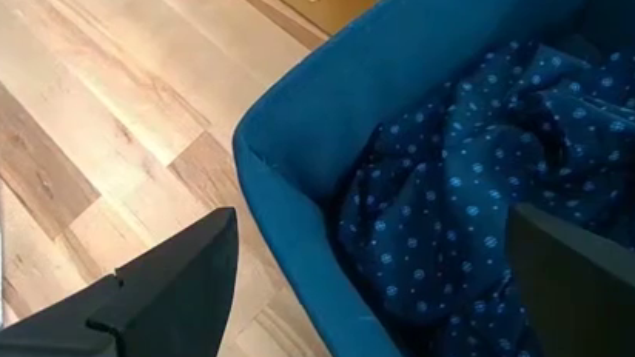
Q: How far do the fingertips need to slide left or right to match up with the navy dotted cloth seen at [571, 170]? Roughly is fine.
A: Right: 0.09 m
Q: Still short of the navy dotted cloth seen at [571, 170] after the jaws advance 0.057 m straight ahead?
A: Yes
